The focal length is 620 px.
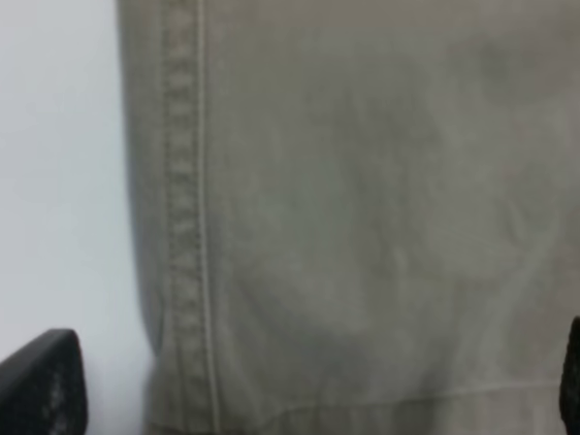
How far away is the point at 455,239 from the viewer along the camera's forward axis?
0.522 feet

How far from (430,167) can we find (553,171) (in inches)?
1.33

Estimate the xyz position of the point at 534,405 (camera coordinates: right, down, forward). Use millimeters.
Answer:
(72, 56, 186)

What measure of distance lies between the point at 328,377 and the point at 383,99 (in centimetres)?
7.2

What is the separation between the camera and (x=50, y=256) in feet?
0.496

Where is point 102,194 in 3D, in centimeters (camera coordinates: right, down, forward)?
(-4.5, -0.6, 15.0)

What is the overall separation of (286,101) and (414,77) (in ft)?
0.104

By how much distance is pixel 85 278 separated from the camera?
0.506 ft

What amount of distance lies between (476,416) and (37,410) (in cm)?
12.8

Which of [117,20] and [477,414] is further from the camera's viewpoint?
[477,414]

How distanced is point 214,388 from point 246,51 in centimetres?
8.0

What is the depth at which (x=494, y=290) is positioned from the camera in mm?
167

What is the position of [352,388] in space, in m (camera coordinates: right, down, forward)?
(0.017, 0.045, 0.165)

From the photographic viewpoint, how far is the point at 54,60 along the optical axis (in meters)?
0.141

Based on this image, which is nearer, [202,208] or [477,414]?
[202,208]

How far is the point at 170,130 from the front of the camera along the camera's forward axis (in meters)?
0.142

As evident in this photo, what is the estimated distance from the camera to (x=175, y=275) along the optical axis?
0.479ft

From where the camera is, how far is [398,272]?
157mm

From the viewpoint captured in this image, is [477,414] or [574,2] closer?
[574,2]

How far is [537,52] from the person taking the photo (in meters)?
0.153

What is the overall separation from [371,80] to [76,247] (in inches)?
3.20
